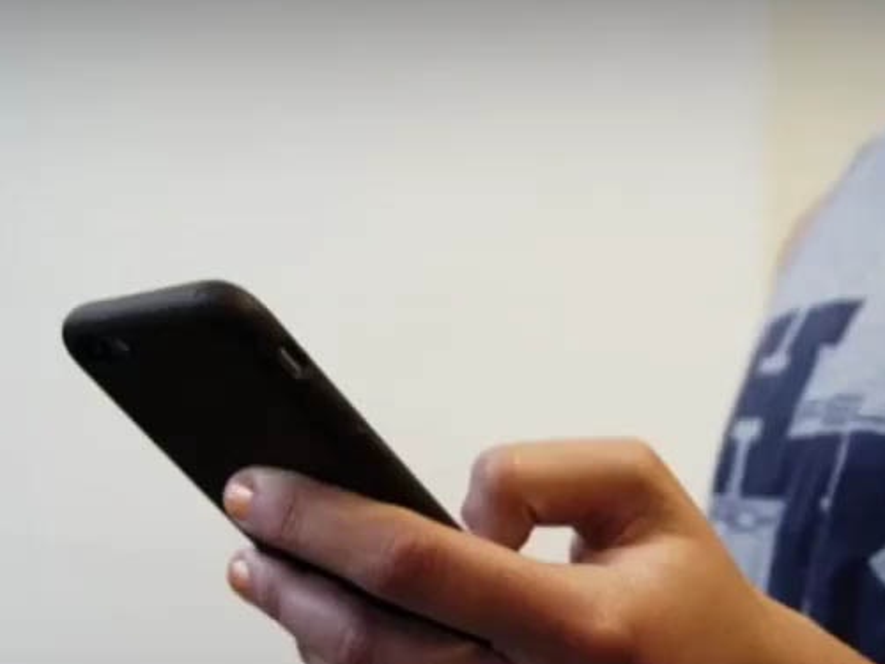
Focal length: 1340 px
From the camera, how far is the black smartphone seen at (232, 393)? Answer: 314 millimeters
